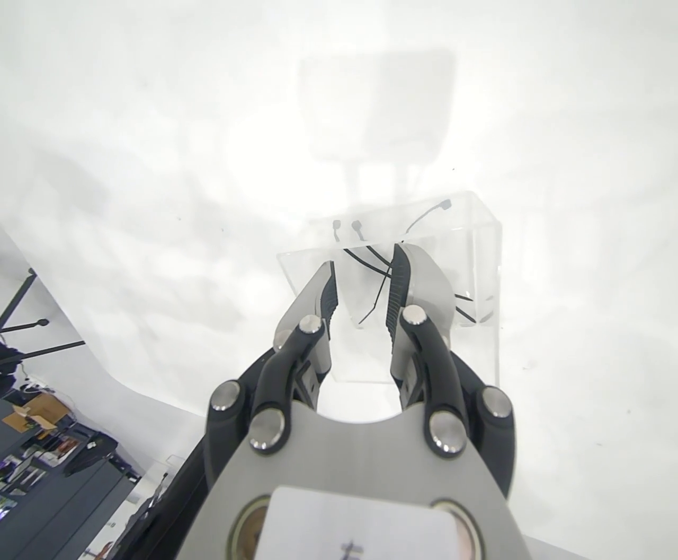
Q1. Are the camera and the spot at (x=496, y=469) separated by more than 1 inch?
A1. Yes.

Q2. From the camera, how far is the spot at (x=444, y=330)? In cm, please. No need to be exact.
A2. 8 centimetres.

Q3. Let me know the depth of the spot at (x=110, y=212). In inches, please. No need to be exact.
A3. 7 inches.

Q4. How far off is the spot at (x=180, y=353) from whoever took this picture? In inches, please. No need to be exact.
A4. 11 inches.

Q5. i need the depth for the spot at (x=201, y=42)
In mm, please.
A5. 113 millimetres.

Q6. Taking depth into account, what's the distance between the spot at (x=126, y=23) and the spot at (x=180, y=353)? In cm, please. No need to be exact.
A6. 29 centimetres.

